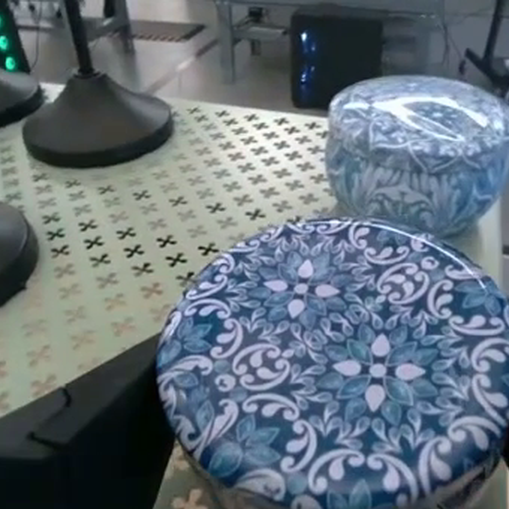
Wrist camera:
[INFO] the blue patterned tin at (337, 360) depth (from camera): 8 cm
